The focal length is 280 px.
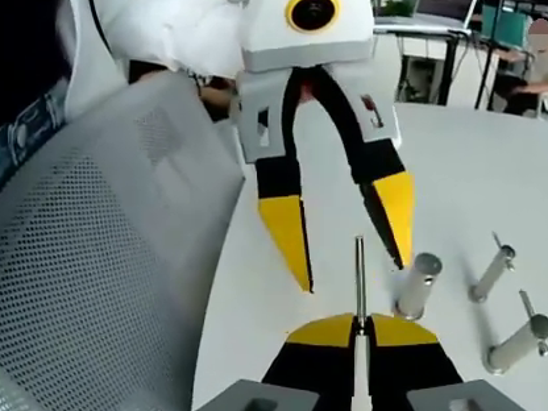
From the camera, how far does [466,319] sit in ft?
0.564

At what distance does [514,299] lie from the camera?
0.553 feet

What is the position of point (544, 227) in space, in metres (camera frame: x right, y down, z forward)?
(0.316, 0.032, 0.217)

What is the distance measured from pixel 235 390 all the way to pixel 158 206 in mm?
228

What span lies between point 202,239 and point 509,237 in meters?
0.333

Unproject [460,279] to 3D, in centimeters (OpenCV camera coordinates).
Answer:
(16.0, 7.0, 20.1)

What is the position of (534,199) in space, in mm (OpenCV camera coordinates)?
(340, -4, 253)

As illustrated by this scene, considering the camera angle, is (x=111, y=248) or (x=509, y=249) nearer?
(x=509, y=249)

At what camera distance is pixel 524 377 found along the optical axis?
11.6 centimetres

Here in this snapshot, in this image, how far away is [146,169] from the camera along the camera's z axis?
251 millimetres

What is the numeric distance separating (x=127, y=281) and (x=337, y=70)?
22.4cm

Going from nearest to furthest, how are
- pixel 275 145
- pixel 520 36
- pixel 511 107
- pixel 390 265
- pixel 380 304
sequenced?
pixel 275 145
pixel 380 304
pixel 390 265
pixel 520 36
pixel 511 107

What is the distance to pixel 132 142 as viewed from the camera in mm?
239

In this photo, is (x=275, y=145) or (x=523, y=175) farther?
(x=523, y=175)

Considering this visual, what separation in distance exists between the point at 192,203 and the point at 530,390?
0.356 m

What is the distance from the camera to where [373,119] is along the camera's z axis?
141mm

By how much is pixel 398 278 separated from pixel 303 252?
13.5 centimetres

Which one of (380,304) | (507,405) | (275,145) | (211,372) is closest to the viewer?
(507,405)

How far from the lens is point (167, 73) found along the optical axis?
272mm

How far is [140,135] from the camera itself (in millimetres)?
247

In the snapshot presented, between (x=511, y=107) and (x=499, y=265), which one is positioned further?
(x=511, y=107)

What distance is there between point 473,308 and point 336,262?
0.421 feet

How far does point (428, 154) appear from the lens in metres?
0.357
